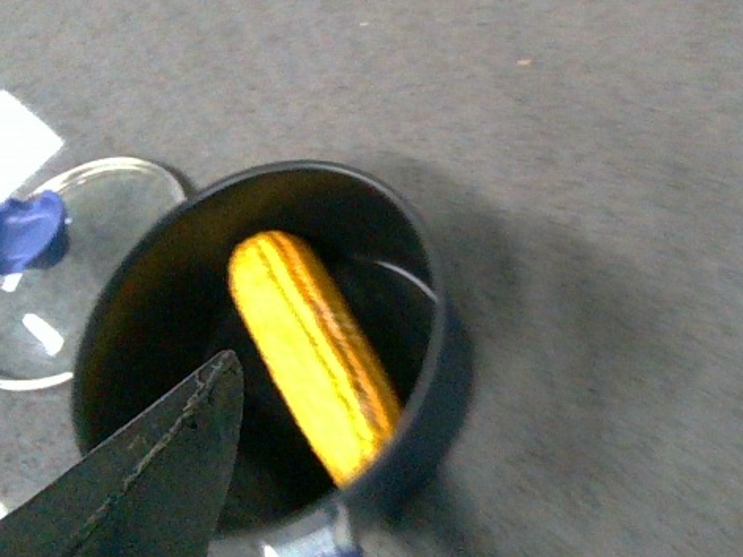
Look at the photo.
How far apart sideways are the gripper tips and the lid at (49,248), and in what direction? Don't use digits.
Two hundred forty-three millimetres to the left
Need the vertical delta between the gripper's pointing axis and the corn at (324,366) in tool coordinates. Don't use digits.
One hundred thirty millimetres down
Is the corn at (324,366) beyond where the jaws end up after a 90 millimetres advance along their pointing direction?
Yes
Is the corn at (324,366) right of the gripper or left of it?
Left
If I'm looking through this camera, how far away is the lid at (49,248)? Don't use digits.
Three hundred sixty-seven millimetres
